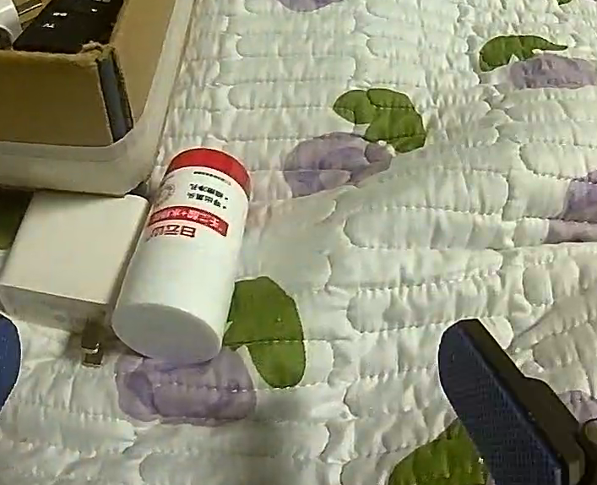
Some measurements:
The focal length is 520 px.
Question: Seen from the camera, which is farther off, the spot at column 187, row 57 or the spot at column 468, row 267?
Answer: the spot at column 187, row 57

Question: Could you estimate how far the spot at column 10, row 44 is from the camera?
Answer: The camera is 192 mm from the spot at column 10, row 44.

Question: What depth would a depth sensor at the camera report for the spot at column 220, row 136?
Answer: Roughly 224 mm from the viewpoint.

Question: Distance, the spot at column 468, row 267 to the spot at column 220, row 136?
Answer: Straight line: 119 mm.

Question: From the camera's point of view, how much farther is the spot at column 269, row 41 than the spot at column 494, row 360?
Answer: Roughly 147 mm.

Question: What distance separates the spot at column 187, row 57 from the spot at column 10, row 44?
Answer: It comes to 85 mm.

